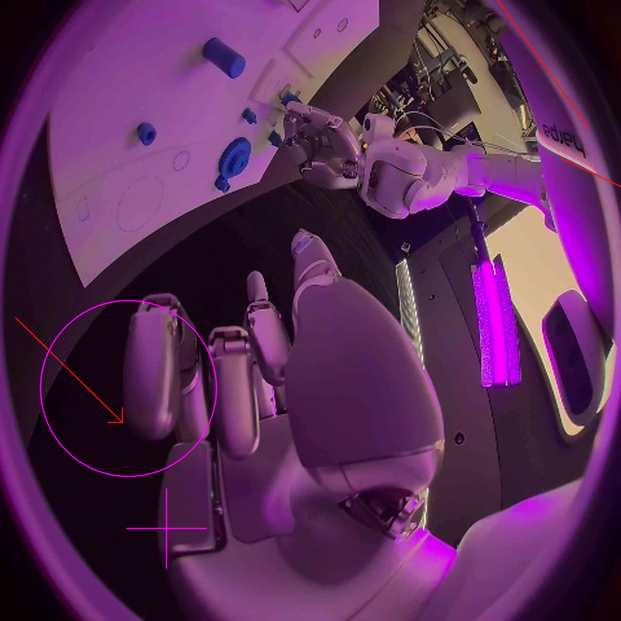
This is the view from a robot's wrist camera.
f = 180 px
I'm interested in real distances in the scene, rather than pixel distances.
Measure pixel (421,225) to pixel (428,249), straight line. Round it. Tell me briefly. 0.3m
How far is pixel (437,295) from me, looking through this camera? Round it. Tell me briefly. About 1.7m.
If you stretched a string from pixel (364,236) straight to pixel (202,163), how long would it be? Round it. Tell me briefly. Close to 2.2m.
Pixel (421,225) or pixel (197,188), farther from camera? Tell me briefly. Farther: pixel (421,225)
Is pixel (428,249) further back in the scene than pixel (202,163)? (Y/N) Y
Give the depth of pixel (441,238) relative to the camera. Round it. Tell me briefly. Its depth is about 2.1m.
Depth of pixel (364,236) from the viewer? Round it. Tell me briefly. Depth: 2.1m.
